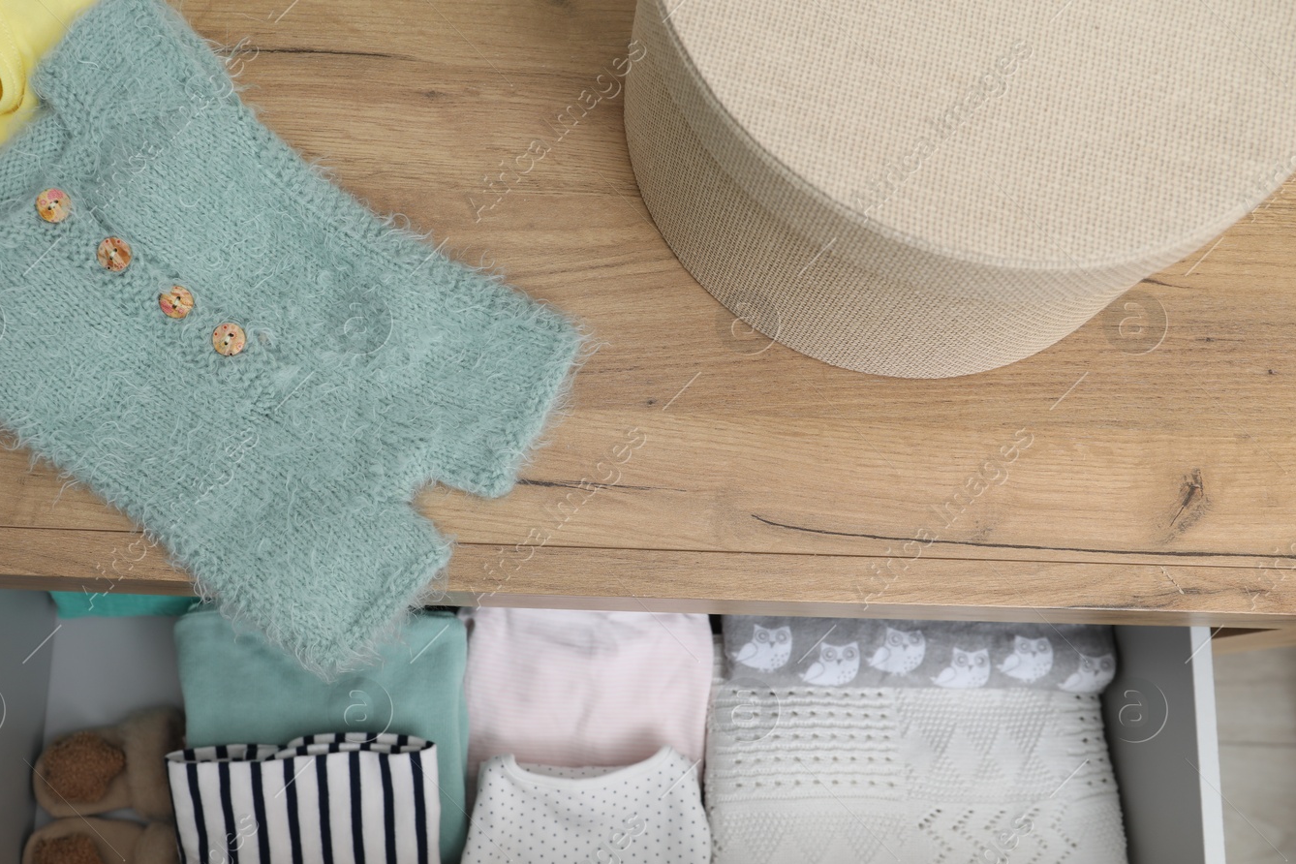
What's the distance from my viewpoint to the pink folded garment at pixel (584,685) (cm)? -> It's about 64.2 centimeters away.
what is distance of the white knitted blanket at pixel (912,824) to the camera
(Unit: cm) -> Estimated at 61.9 centimeters.
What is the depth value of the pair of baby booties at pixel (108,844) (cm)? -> Its depth is about 64.9 centimeters.
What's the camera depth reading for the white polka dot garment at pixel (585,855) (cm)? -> 60.5 centimeters.
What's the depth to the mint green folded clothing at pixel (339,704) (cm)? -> The depth is 63.1 centimeters.
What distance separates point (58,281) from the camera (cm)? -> Estimated at 46.2 centimeters.
